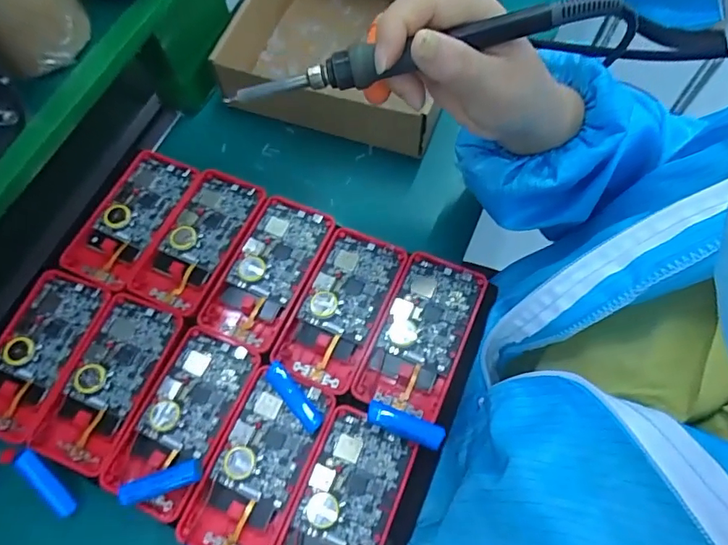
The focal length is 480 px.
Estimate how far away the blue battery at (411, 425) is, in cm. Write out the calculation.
Edge pixels: (367, 410), (443, 441)
Real size ≈ 5.5 cm
Apparent size = √((443 − 367)² + (441 − 410)²) = 82 px
Depth = focal length × real size ÷ apparent size = 480 × 5.5 ÷ 82 = 32.2 cm
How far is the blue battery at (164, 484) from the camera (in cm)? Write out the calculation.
Edge pixels: (118, 499), (201, 467)
Real size ≈ 5.8 cm
Apparent size = √((201 − 118)² + (499 − 467)²) = 89 px
Depth = focal length × real size ÷ apparent size = 480 × 5.8 ÷ 89 = 31.3 cm
